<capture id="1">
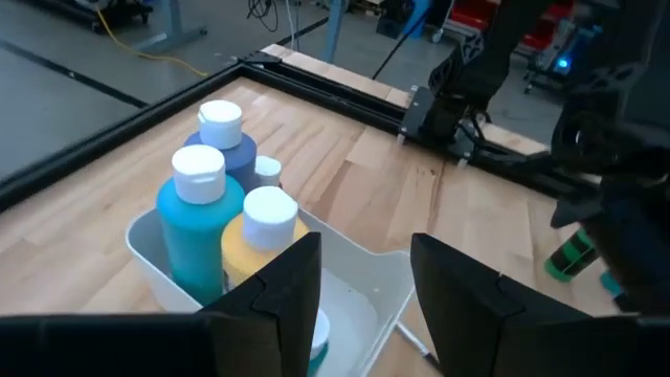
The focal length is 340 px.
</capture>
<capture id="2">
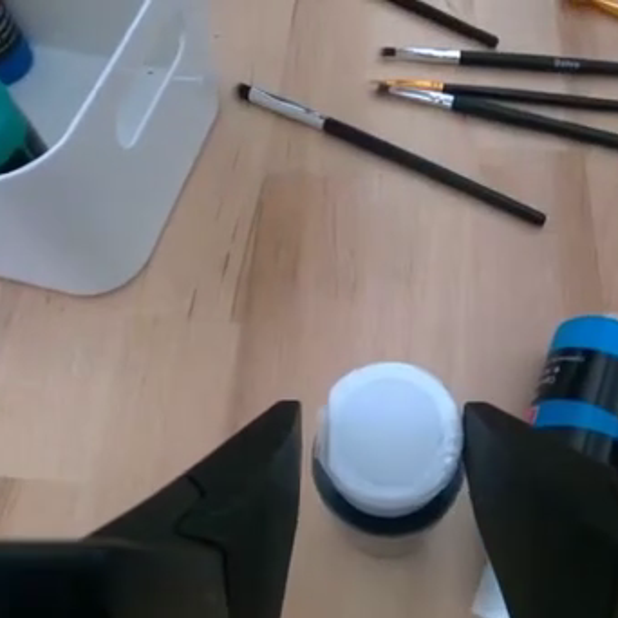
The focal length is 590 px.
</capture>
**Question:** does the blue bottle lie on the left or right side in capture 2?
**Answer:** right

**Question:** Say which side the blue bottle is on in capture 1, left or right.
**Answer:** left

